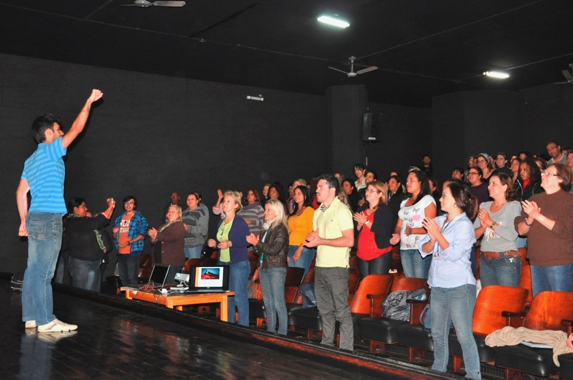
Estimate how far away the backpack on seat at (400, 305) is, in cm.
482.4
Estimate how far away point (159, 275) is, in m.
6.12
